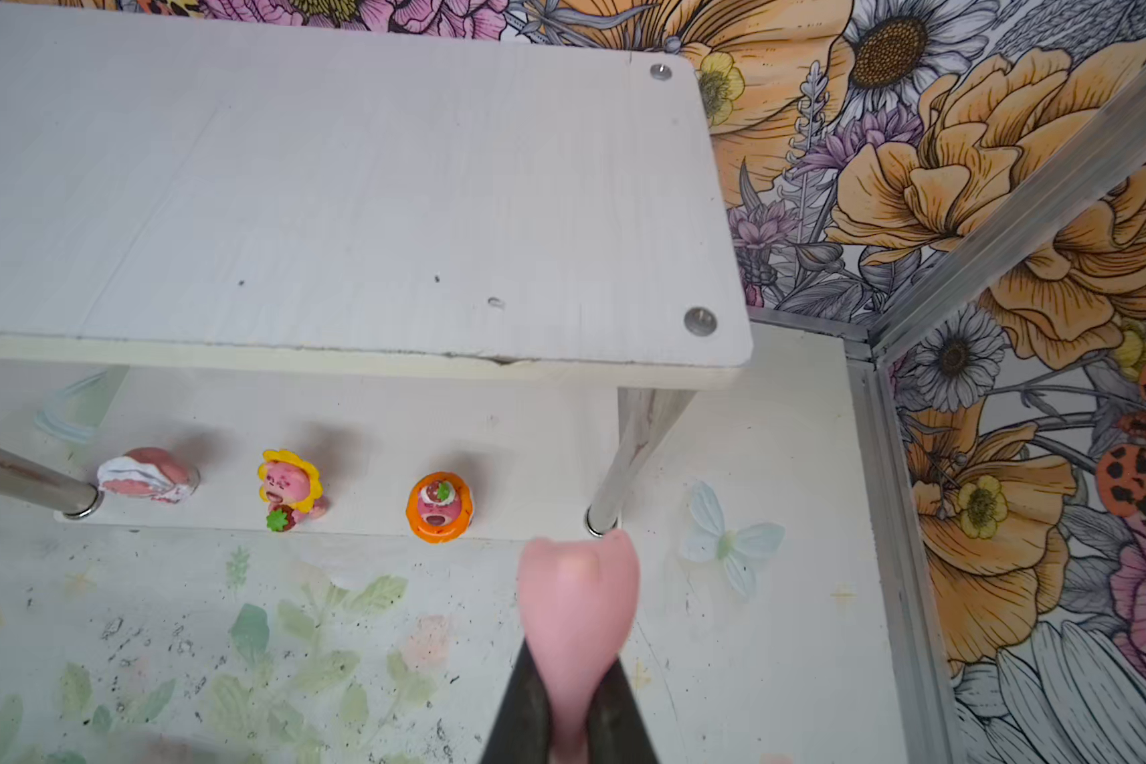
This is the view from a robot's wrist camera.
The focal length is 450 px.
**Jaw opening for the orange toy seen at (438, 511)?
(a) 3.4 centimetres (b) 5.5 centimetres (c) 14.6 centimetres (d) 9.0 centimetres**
b

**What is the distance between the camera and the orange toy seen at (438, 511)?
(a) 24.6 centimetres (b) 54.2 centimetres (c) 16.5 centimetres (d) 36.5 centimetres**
d

